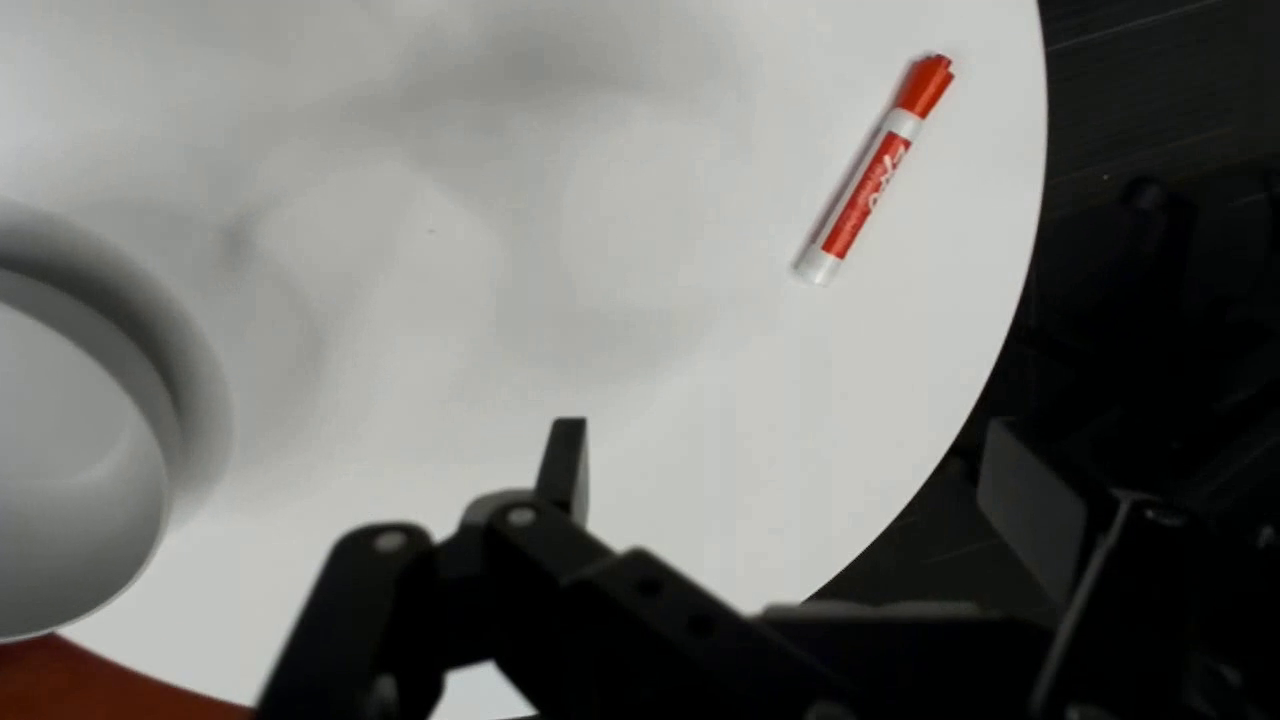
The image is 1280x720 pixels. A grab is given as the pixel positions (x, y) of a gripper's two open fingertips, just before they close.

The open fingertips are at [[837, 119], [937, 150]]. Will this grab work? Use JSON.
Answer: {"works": true}

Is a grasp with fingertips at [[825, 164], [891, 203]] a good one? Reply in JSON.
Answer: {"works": true}

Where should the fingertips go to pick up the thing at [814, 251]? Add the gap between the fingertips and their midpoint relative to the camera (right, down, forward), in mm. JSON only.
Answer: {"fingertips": [[838, 155], [894, 186]], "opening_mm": 36, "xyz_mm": [110, -96, 365]}

